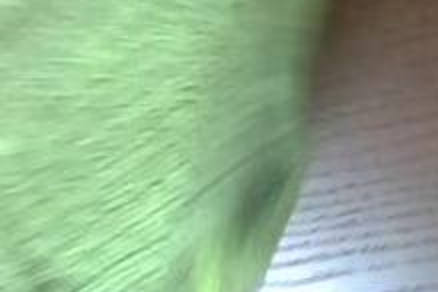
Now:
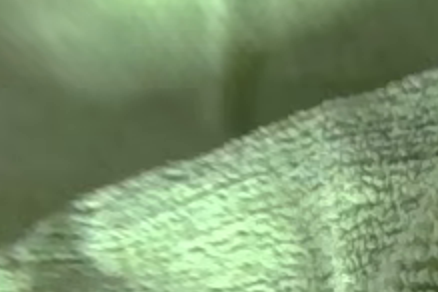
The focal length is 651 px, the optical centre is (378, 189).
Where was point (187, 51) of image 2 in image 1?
out of view
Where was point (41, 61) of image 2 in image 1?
out of view
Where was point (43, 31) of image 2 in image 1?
out of view
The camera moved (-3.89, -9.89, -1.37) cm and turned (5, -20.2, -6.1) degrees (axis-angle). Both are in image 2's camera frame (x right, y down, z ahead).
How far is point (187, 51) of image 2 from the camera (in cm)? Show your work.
In image 1: out of view, so can't triangulate
Depth by eye: about 21.8 cm
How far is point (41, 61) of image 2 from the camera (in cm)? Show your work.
In image 1: out of view, so can't triangulate
Depth by eye: about 23.8 cm
